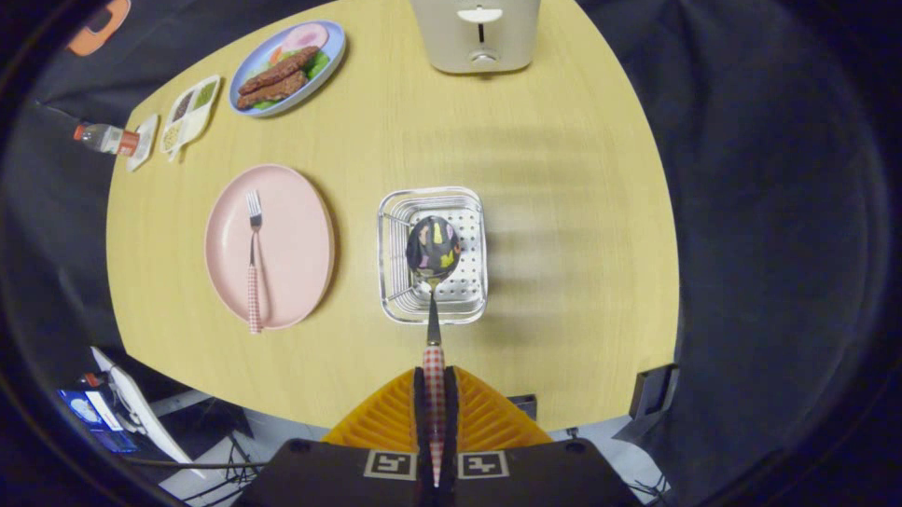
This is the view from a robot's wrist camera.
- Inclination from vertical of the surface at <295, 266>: 88 deg
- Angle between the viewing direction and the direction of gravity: 6 deg
